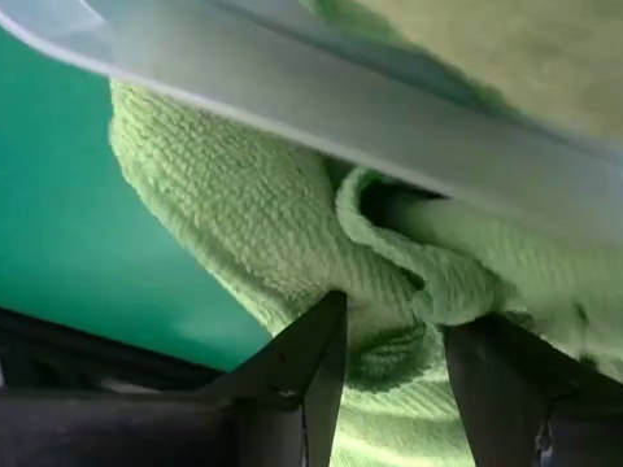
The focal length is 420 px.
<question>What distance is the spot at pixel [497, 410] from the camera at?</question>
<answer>About 2.7 inches.</answer>
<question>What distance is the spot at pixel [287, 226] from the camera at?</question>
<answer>About 4.1 inches.</answer>
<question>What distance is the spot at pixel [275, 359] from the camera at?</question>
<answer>About 2.7 inches.</answer>
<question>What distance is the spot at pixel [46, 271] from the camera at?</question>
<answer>About 7.3 inches.</answer>
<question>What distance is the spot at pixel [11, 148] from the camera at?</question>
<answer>About 6.2 inches.</answer>
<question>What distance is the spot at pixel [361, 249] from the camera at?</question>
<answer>About 4.0 inches.</answer>
